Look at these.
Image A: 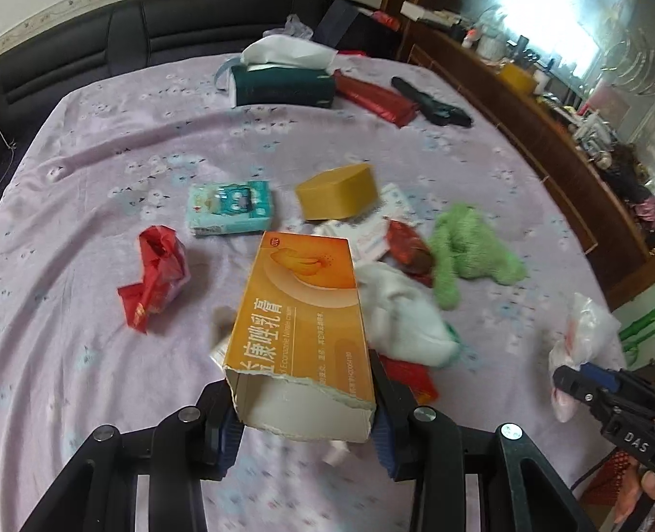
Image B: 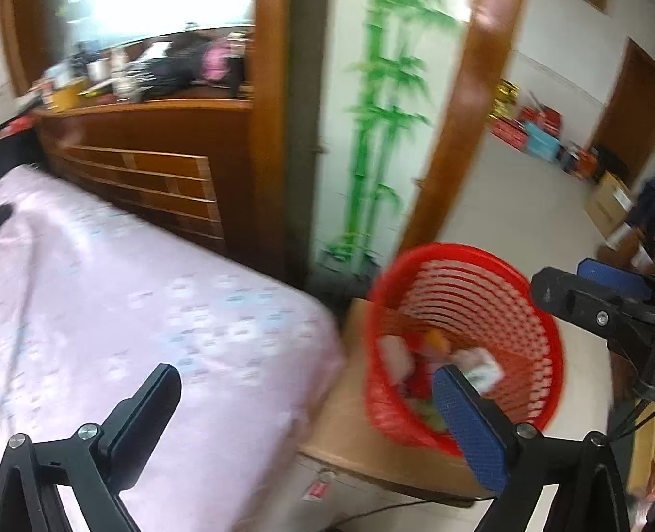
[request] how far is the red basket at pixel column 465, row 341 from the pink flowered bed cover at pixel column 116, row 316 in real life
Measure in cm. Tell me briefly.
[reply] 40.9 cm
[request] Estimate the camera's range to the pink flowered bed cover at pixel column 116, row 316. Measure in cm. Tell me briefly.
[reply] Close to 23.6 cm.
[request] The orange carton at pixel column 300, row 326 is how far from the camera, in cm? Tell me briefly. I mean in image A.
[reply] Roughly 9.6 cm from the viewpoint.
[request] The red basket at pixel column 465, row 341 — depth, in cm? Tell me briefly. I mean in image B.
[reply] 35.4 cm from the camera.
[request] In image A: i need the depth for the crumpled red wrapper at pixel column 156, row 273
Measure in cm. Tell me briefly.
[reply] Somewhere near 18.8 cm.
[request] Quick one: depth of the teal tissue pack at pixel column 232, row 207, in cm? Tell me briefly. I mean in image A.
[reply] Its depth is about 26.0 cm.
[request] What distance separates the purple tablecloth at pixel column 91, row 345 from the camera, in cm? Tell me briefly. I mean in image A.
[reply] About 18.2 cm.
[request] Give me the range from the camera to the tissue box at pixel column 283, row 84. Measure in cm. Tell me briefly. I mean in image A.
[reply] Depth: 34.9 cm.
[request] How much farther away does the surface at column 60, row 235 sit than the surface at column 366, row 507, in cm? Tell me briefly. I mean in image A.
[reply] The surface at column 60, row 235 is 5.2 cm farther back.
